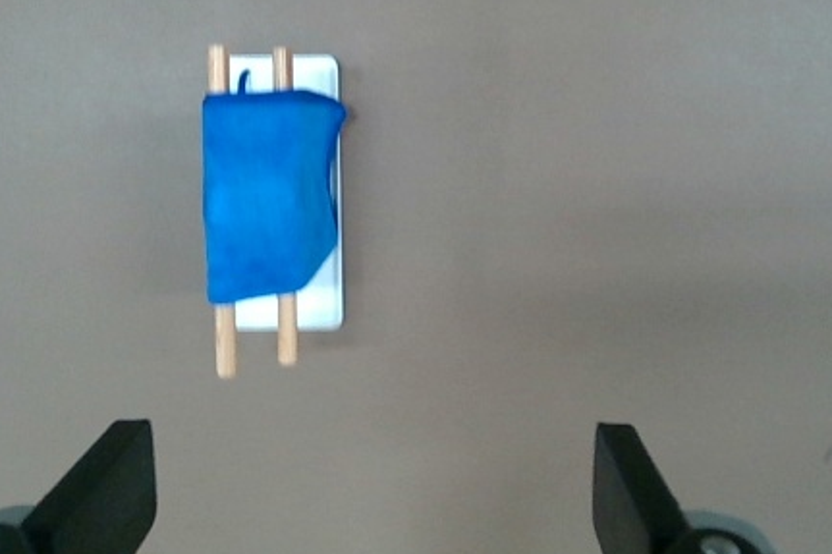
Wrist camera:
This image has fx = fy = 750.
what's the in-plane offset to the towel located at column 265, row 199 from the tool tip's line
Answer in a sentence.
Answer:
That's 10.3 cm left and 1.9 cm up.
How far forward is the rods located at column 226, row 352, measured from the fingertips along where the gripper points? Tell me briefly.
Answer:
About 38.1 cm.
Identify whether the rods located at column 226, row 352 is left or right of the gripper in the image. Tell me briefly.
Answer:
My answer: left.
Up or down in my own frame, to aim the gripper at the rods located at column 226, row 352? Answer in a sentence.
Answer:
Shift down.
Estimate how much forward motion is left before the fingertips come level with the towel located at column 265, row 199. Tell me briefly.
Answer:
About 38.3 cm, forward only.
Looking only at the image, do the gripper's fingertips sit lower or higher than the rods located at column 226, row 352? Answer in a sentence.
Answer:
In the image, the gripper's fingertips appear lower than the rods located at column 226, row 352.
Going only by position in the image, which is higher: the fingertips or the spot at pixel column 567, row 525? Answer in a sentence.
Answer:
In the image, the fingertips appear higher than the spot at pixel column 567, row 525.
